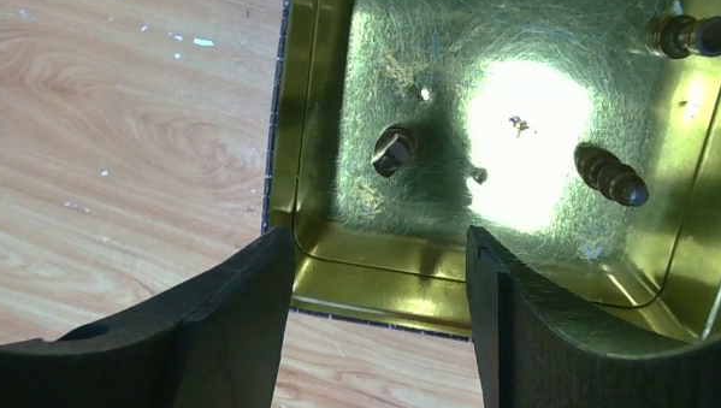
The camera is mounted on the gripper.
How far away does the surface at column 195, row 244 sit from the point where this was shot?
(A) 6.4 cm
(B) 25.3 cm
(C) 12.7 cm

(B) 25.3 cm

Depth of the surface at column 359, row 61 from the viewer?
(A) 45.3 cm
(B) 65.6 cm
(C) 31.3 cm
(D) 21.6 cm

(D) 21.6 cm

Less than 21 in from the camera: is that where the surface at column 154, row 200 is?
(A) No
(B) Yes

(B) Yes

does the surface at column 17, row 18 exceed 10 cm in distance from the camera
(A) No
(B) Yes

(B) Yes

